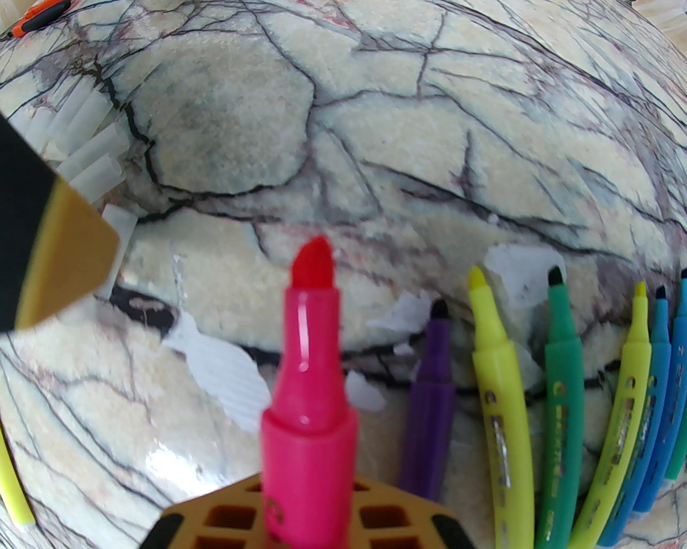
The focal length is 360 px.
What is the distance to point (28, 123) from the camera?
16.7cm

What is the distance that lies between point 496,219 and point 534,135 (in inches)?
1.96

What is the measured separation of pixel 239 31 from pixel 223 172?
90 millimetres

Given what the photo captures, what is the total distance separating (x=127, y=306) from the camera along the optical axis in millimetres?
128

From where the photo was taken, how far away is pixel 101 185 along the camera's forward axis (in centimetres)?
14.1

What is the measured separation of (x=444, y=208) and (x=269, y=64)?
0.10 meters

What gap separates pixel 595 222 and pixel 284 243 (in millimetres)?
131

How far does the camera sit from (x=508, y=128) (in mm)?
125

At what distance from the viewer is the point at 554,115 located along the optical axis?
0.407 ft

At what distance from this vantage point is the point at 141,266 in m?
0.13

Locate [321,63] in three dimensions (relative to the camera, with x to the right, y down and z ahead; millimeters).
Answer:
(6, -97, 141)

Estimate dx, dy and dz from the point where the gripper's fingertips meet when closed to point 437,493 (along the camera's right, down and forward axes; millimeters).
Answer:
(38, 19, 3)

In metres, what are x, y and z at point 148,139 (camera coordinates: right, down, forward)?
(-0.073, -0.063, 0.144)

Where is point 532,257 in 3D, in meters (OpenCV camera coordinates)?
(0.082, -0.008, 0.114)

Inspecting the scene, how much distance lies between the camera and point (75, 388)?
4.90 inches

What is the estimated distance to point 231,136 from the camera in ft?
0.45

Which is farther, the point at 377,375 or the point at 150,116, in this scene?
the point at 150,116

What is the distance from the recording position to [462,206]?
0.12m

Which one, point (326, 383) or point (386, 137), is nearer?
point (326, 383)

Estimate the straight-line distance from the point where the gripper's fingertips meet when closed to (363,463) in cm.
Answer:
2.7

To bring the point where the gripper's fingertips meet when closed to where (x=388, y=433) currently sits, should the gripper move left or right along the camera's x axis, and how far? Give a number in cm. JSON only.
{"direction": "right", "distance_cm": 2.4}

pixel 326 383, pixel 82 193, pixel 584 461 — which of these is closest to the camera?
pixel 326 383

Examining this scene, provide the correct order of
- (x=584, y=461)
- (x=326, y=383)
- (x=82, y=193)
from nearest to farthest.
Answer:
(x=326, y=383) → (x=584, y=461) → (x=82, y=193)

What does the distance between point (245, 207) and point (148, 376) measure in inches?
2.87

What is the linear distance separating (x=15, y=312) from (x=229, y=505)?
6.2 centimetres

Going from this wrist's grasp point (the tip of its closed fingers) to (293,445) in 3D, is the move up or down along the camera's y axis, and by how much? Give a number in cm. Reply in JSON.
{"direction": "up", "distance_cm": 2.4}

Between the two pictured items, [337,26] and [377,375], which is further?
[337,26]
